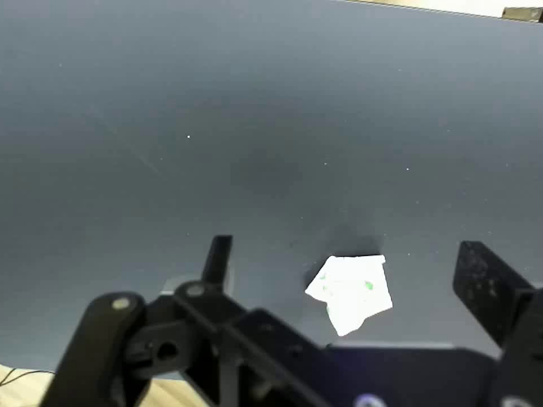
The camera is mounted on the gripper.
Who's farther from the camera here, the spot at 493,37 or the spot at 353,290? spot at 353,290
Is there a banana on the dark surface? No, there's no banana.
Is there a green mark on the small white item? Yes, the white item has a small green mark on it.
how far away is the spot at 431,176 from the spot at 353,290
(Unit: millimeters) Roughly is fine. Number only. 210
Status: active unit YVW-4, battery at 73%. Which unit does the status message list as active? The active unit is YVW-4.
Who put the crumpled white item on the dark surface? Can't tell from the photo.
